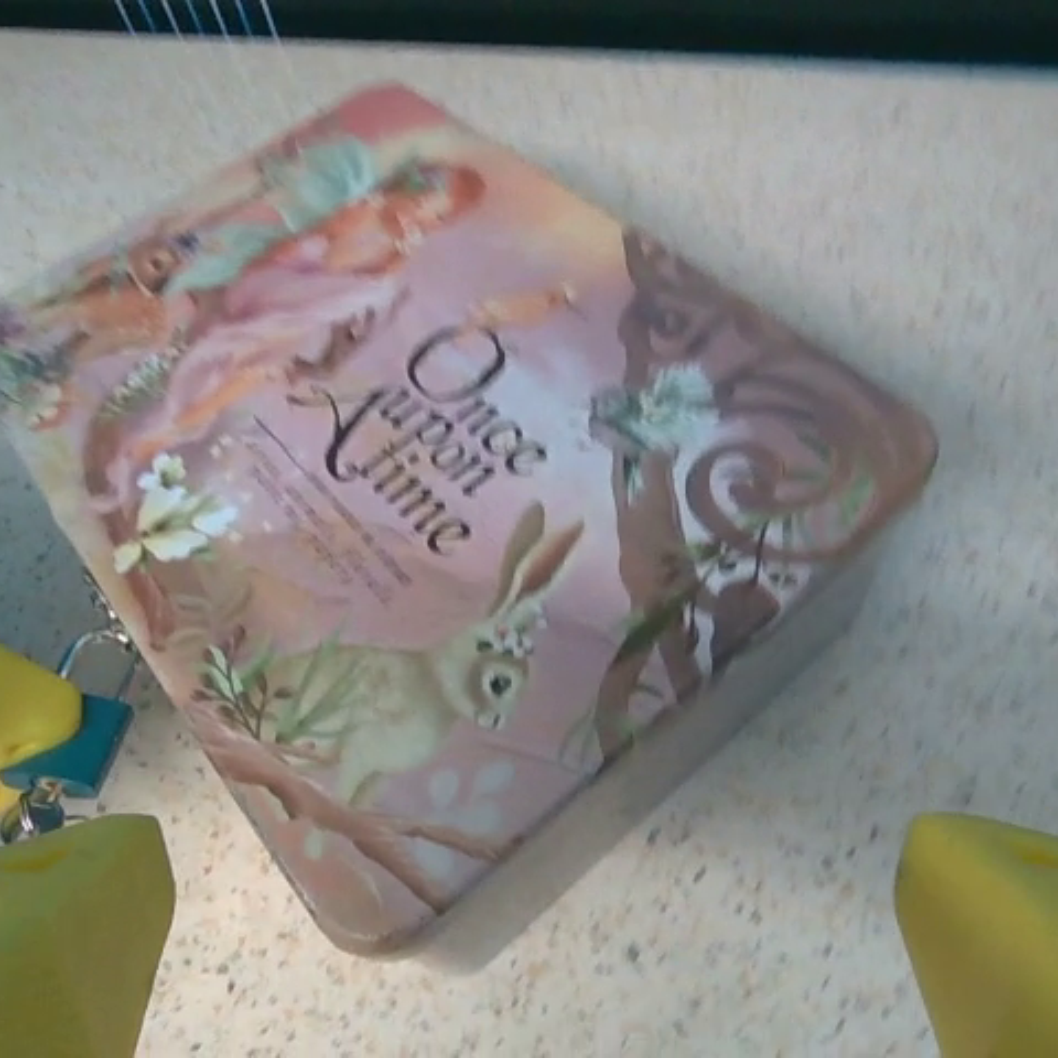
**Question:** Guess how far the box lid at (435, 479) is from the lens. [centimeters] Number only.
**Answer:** 21.8

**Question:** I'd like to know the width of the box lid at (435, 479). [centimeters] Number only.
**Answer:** 17.8

